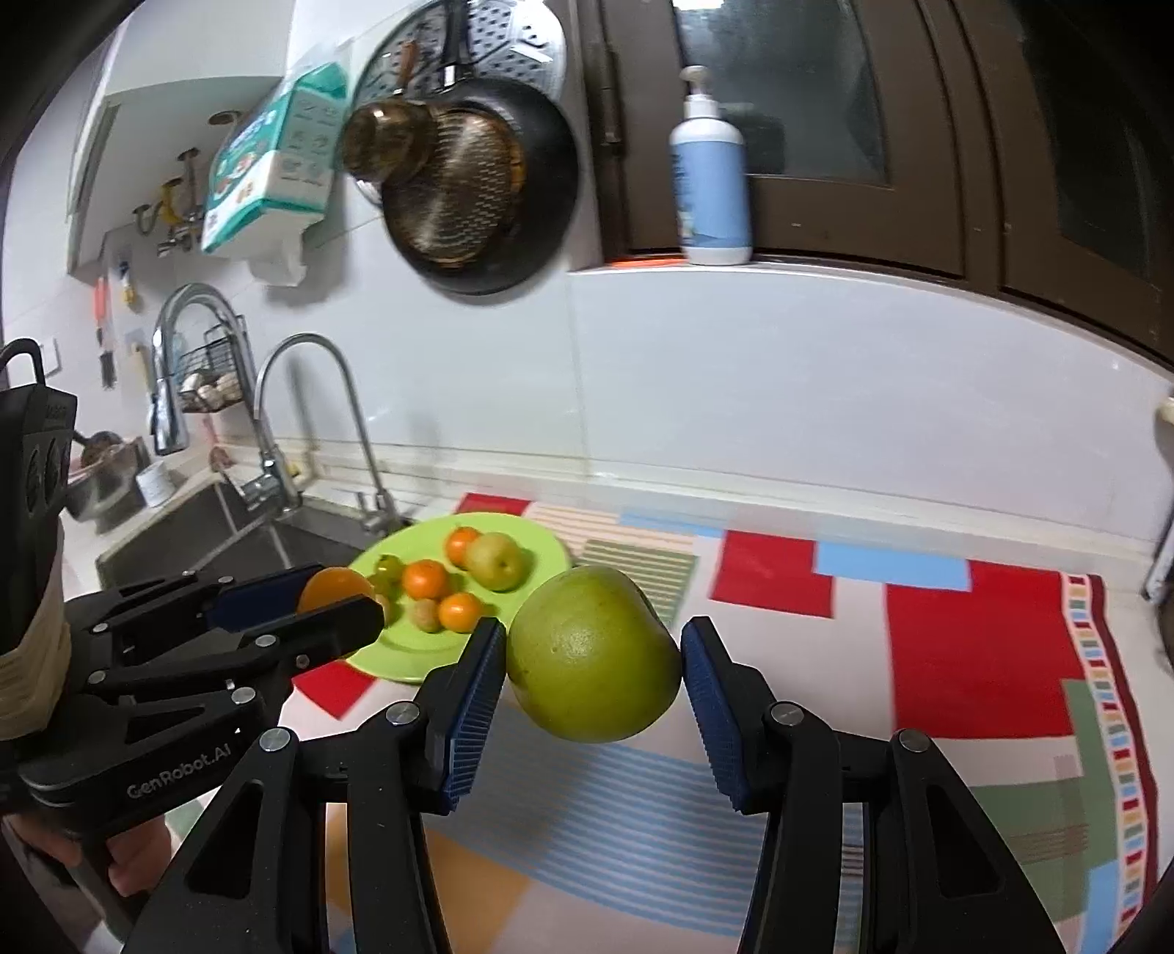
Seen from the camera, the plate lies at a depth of 31 cm.
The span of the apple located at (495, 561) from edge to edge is 5 cm.
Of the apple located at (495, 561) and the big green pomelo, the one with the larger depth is the apple.
